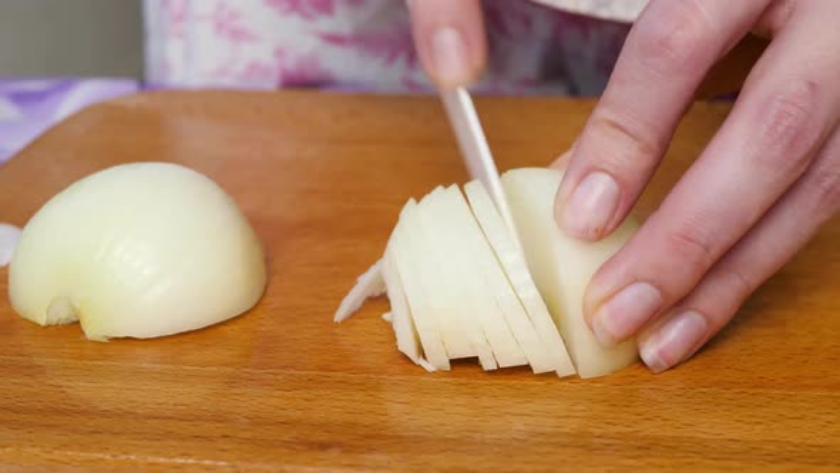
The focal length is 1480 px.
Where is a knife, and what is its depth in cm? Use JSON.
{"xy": [477, 151], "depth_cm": 46.1}
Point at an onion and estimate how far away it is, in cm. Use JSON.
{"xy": [493, 282], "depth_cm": 43.4}
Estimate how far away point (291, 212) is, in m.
0.550
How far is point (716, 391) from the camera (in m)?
0.433
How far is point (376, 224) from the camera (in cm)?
53.8
